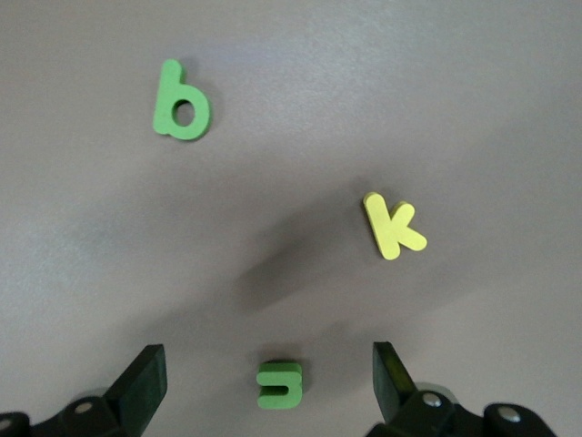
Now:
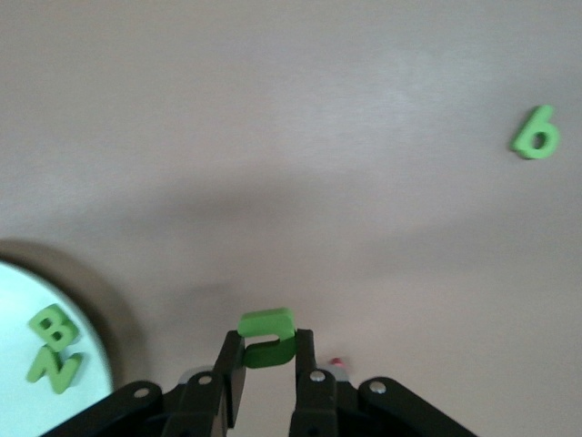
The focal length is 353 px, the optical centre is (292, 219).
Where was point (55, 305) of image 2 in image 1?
out of view
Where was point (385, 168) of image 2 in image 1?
[28, 207]
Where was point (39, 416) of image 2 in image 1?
out of view
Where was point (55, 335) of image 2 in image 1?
out of view
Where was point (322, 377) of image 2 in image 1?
on the gripper
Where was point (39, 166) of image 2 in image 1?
out of view
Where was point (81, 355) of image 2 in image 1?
out of view
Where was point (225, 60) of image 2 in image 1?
out of view
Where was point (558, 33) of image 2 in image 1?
out of view
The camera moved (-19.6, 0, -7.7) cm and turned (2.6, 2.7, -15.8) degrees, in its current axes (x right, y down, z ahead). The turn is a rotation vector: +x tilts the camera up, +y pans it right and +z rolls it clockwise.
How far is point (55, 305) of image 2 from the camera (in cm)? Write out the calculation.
In image 1: out of view, so can't triangulate
Depth ≈ 25.6 cm
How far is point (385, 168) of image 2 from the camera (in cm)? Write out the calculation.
In image 1: (28, 207)
Lens distortion: small
With the camera's turn undone = (28, 207) rotated by (-2.6, -2.7, 15.8) degrees = (14, 147)
Shift in x = 14 - 385 = -371 px
Pixels from centre = 14 - 292 = -278 px
Depth = (focal length · move right - pixels from centre · move ahead) / shift = (353 · (-19.6) - (-278) · (-7.7)) / (-371) = (-6918.8 - 2140.6) / (-371) = -9059.4 / (-371) = 24.4 cm
